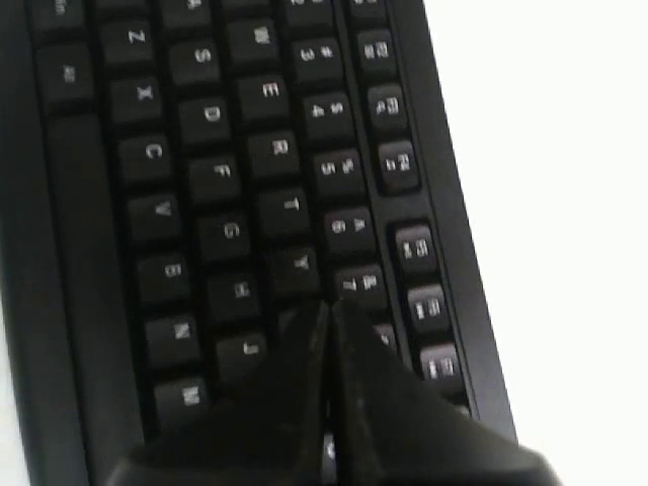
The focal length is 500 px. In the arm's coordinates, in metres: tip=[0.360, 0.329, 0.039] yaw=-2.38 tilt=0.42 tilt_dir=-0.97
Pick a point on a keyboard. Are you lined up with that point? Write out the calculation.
Keyboard: pixel (244, 161)
Going straight down, the gripper lands at: (319, 341)
Offset right in the picture ≈ -0.024 m
Offset up in the picture ≈ 0.055 m
Picture right, in the arm's axes = (cos(yaw), sin(yaw)) = (cos(-2.38), sin(-2.38)) = (-0.724, -0.690)
Picture up, in the arm's axes = (-sin(yaw), cos(yaw)) = (0.690, -0.724)
Move = offset right · picture right + offset up · picture up = -0.024 · (-0.724, -0.690) + 0.055 · (0.690, -0.724) = (0.055, -0.023) m
New position = tip + move = (0.360, 0.329) + (0.055, -0.023) = (0.415, 0.306) m
Length of the move = √(0.055² + (-0.023)²) = 0.060 m
Lined up (within 0.02 m)? 0.060 ≥ 0.02, so no
